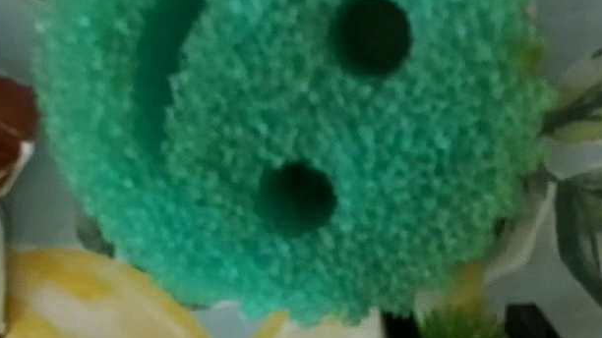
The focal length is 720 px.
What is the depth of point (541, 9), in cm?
15.7
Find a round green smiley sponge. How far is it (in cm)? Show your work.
Pixel: (294, 92)
Endpoints: (43, 112), (543, 112)
Span in pixels = 543 - 43 = 500 px
Actual span ≈ 9.7 cm
Depth = focal length * actual span / span in pixels = 720 * 9.7 / 500 = 14.0 cm
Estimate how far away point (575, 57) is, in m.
0.159
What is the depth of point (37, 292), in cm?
20.2
